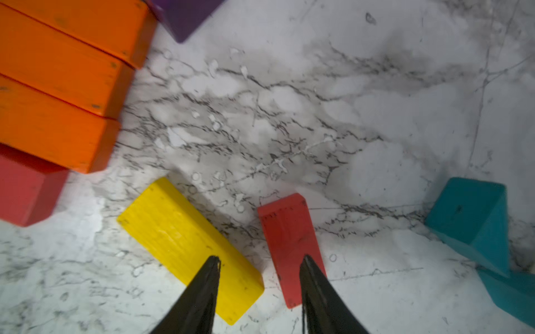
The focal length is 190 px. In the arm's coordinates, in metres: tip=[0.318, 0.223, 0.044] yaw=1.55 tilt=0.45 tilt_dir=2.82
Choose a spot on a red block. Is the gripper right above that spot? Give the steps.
Red block: at (285, 216)
Going straight down, the gripper lands at: (256, 241)
Offset right in the image ≈ 0.017 m
Offset up in the image ≈ 0.020 m
Image right, in the arm's axes = (cos(yaw), sin(yaw)) = (cos(1.55), sin(1.55)) = (0.021, 1.000)
Image up, in the arm's axes = (-sin(yaw), cos(yaw)) = (-1.000, 0.021)
Move = offset right × image right + offset up × image up = 0.017 × (0.021, 1.000) + 0.020 × (-1.000, 0.021) = (-0.020, 0.017) m
Target = tip + move = (0.318, 0.223) + (-0.020, 0.017) = (0.298, 0.240) m
Distance to move = √((-0.020)² + 0.017²) = 0.026 m
Lined up (within 0.02 m)? 0.026 ≥ 0.02, so no
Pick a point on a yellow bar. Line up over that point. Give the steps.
Yellow bar: at (160, 219)
Going straight down, the gripper lands at: (256, 241)
Offset right in the image ≈ -0.054 m
Offset up in the image ≈ 0.021 m
Image right, in the arm's axes = (cos(yaw), sin(yaw)) = (cos(1.55), sin(1.55)) = (0.021, 1.000)
Image up, in the arm's axes = (-sin(yaw), cos(yaw)) = (-1.000, 0.021)
Move = offset right × image right + offset up × image up = -0.054 × (0.021, 1.000) + 0.021 × (-1.000, 0.021) = (-0.022, -0.054) m
Target = tip + move = (0.318, 0.223) + (-0.022, -0.054) = (0.296, 0.169) m
Distance to move = √((-0.022)² + (-0.054)²) = 0.058 m
Already lined up (within 0.02 m)? 0.058 ≥ 0.02, so no
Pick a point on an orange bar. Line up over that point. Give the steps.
Orange bar: at (47, 128)
Going straight down, the gripper lands at: (256, 241)
Offset right in the image ≈ -0.106 m
Offset up in the image ≈ 0.067 m
Image right, in the arm's axes = (cos(yaw), sin(yaw)) = (cos(1.55), sin(1.55)) = (0.021, 1.000)
Image up, in the arm's axes = (-sin(yaw), cos(yaw)) = (-1.000, 0.021)
Move = offset right × image right + offset up × image up = -0.106 × (0.021, 1.000) + 0.067 × (-1.000, 0.021) = (-0.069, -0.105) m
Target = tip + move = (0.318, 0.223) + (-0.069, -0.105) = (0.249, 0.118) m
Distance to move = √((-0.069)² + (-0.105)²) = 0.126 m
Already lined up (within 0.02 m)? 0.126 ≥ 0.02, so no
